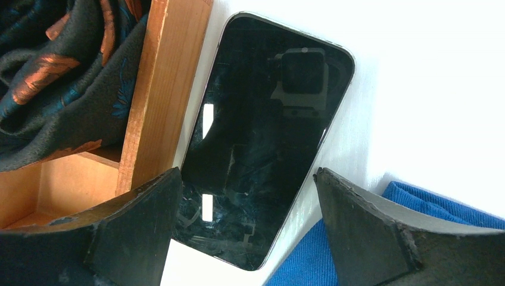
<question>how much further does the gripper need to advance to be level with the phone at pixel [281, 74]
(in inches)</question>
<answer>about 1.3 inches</answer>
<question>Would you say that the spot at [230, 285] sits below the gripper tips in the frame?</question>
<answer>yes</answer>
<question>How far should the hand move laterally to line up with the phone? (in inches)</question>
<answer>0.7 inches to the right</answer>
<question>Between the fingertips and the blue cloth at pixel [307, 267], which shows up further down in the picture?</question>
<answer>the blue cloth at pixel [307, 267]</answer>
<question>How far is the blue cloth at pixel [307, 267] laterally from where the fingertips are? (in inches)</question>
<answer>1.4 inches to the right</answer>
